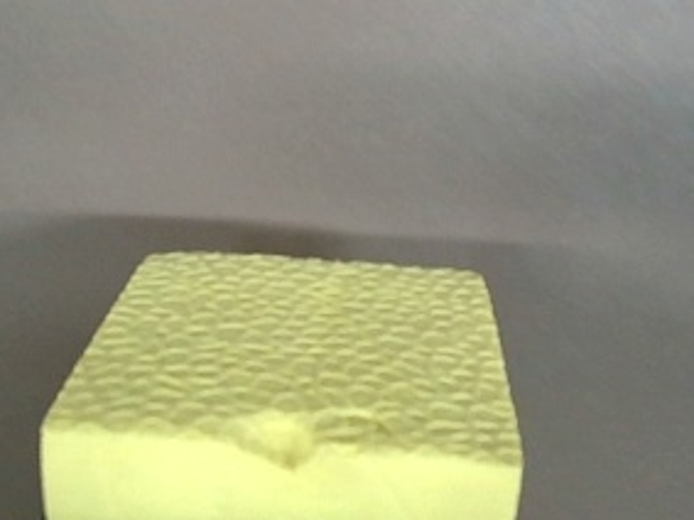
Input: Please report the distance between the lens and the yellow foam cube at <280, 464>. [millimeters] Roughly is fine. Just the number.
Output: 118
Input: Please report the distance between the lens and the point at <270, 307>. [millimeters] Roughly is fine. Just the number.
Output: 151
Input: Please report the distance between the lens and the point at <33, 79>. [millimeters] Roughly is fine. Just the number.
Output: 199
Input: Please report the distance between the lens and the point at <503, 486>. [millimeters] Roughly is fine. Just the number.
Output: 119
